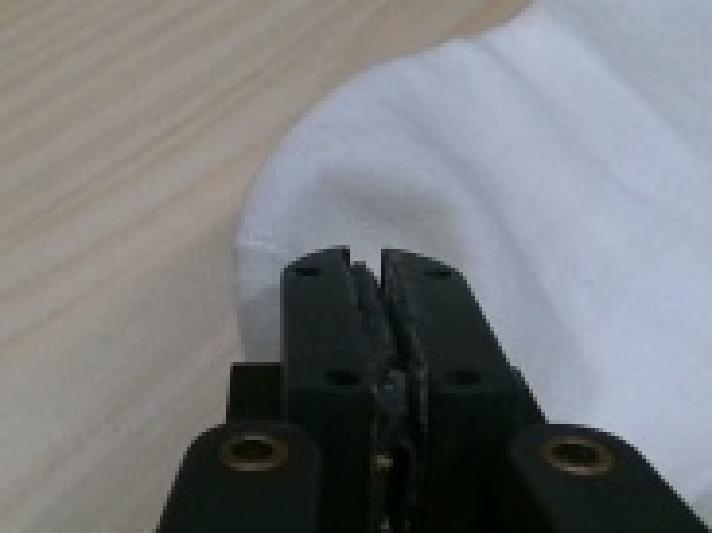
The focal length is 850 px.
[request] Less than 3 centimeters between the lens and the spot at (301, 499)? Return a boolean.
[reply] false
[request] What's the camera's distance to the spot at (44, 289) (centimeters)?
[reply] I'd estimate 16.2 centimeters.
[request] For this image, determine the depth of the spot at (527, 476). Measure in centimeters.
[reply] Its depth is about 6.7 centimeters.
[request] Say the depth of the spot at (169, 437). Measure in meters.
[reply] Roughly 0.150 meters from the viewpoint.
